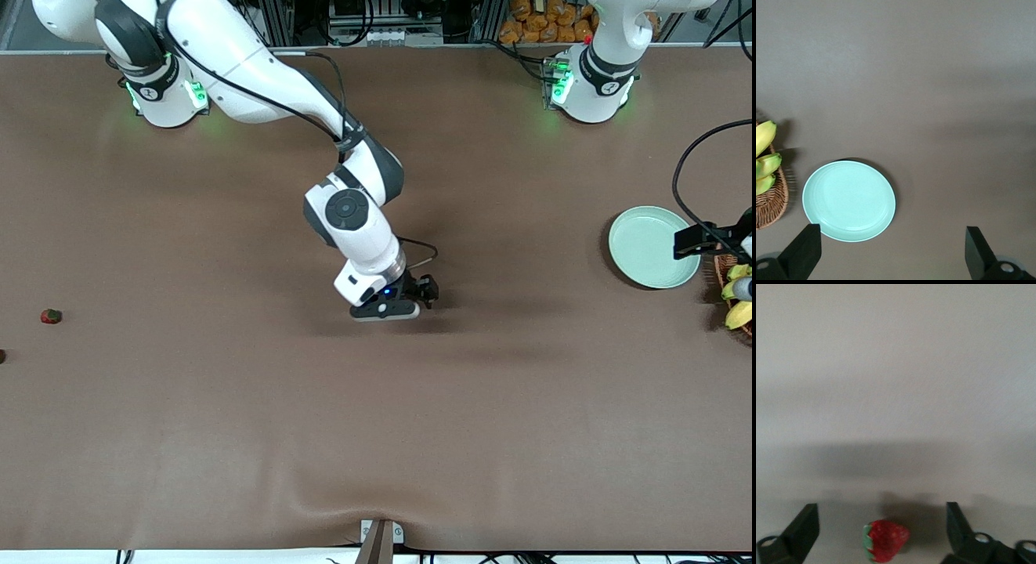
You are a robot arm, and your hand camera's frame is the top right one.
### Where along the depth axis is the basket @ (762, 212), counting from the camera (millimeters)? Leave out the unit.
555

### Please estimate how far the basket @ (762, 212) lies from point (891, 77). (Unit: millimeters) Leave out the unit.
411

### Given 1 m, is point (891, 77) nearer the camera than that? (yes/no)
yes

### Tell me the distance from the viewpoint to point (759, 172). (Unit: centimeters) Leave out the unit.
45.7

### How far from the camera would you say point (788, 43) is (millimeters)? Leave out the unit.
465

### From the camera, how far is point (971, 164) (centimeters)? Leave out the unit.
51.8

